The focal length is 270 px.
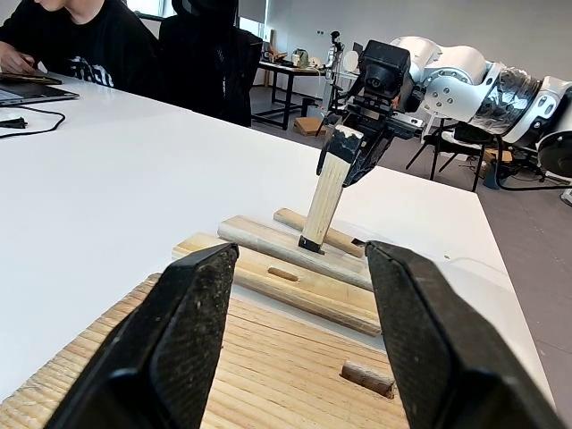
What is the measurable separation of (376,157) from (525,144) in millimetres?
160

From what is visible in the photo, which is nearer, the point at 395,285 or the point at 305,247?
the point at 395,285

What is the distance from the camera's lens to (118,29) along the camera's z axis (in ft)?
2.647

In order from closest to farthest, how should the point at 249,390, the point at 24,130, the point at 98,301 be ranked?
the point at 249,390
the point at 98,301
the point at 24,130

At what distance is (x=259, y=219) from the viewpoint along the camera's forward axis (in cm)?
37.6

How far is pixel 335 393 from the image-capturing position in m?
0.177

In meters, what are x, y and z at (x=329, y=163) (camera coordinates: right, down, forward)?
(0.034, -0.065, 0.256)

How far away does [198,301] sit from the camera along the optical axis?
0.222 ft

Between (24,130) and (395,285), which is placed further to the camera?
(24,130)

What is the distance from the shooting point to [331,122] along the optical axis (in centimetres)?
27.7

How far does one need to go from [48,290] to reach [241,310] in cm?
16.9

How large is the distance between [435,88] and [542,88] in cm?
9.9

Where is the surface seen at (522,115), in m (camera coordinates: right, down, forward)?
(0.233, -0.118, 0.275)

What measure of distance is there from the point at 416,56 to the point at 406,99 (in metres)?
0.045

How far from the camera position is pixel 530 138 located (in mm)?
280

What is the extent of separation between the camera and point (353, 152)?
0.806ft

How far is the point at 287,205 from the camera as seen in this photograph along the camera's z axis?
42.2 centimetres

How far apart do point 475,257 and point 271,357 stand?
0.356 meters

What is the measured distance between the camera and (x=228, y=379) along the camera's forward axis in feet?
0.562

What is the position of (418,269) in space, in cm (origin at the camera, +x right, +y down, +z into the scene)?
(3.2, 1.0, 7.0)

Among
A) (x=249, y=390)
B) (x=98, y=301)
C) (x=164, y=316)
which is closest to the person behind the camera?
(x=164, y=316)

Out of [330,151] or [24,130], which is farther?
[24,130]

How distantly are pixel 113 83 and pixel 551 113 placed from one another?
1.073m
